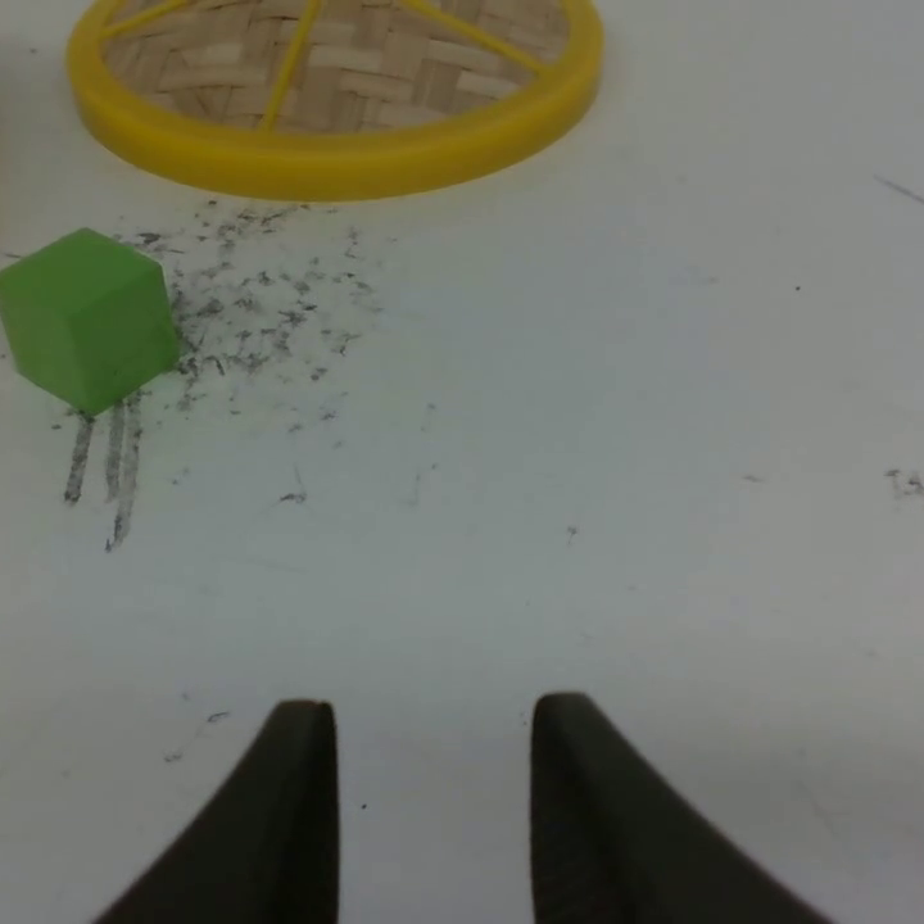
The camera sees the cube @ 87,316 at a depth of 31.7 cm.
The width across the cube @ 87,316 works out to 5.1 cm.
